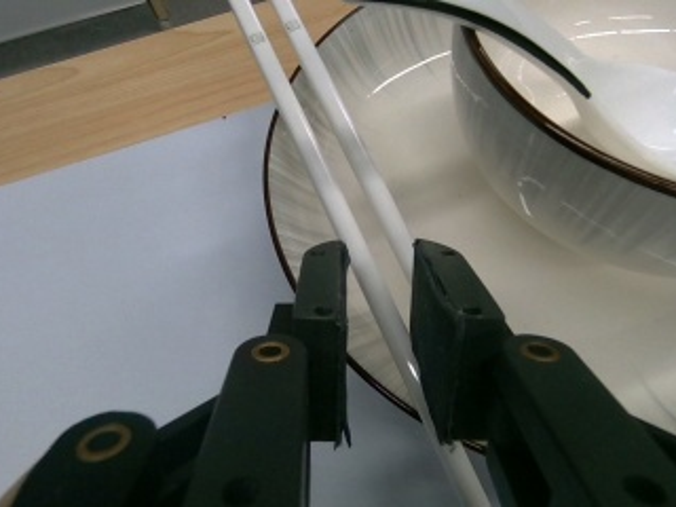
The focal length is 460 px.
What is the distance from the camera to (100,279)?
0.536 feet

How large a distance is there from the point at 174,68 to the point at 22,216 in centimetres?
10.9

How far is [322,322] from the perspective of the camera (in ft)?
0.237

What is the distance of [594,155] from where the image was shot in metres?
0.083

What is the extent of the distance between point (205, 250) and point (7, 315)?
0.242ft

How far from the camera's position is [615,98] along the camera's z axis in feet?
0.415

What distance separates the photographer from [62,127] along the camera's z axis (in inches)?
8.96

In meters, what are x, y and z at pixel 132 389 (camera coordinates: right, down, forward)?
(-0.066, 0.044, 0.145)

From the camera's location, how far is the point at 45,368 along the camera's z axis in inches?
5.93

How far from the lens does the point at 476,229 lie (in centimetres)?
15.2

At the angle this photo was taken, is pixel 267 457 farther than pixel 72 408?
No

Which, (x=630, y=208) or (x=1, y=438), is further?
(x=1, y=438)

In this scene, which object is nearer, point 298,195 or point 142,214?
point 298,195

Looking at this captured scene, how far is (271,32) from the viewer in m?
0.244

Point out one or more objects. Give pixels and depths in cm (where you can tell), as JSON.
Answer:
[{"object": "bowl", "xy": [622, 199], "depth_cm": 8.6}, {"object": "chopsticks", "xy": [339, 199]}]

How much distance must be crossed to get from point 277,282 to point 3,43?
4.477 feet

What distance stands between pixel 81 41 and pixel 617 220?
1.352 metres

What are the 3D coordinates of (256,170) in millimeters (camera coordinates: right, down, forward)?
(-32, -33, 179)
